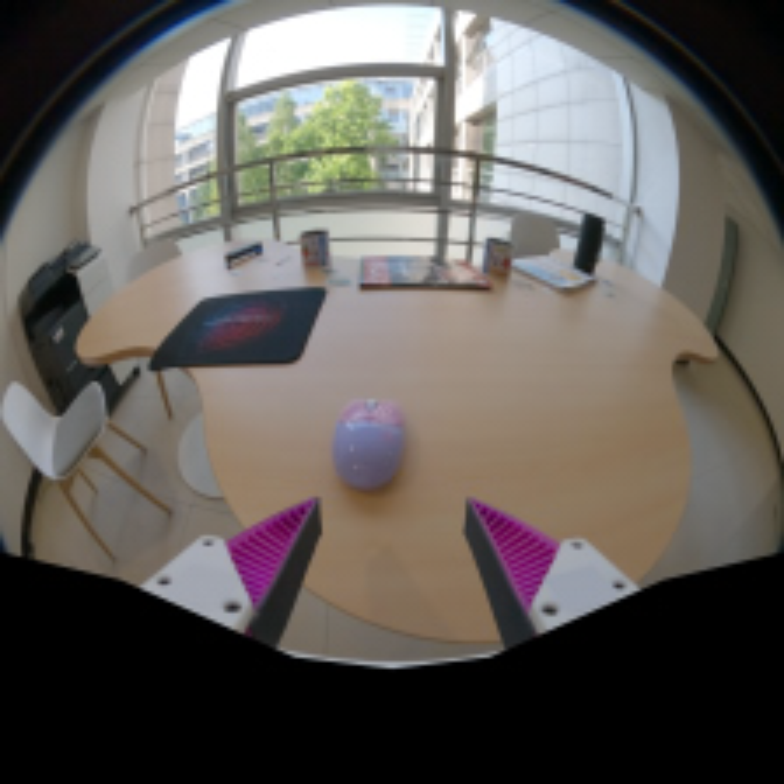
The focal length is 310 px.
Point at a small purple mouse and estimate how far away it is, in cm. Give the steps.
Position in the image: (369, 435)
Edges: (334, 444), (400, 444)
Apparent span = 400 - 334 = 66 px
Real span: about 5.7 cm
Distance = focal length * real span / apparent span = 310 * 5.7 / 66 = 26.8 cm
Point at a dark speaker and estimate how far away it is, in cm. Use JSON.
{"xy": [593, 232], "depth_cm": 70.5}
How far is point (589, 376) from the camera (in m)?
0.386
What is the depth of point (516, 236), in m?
1.386
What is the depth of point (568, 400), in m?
0.345
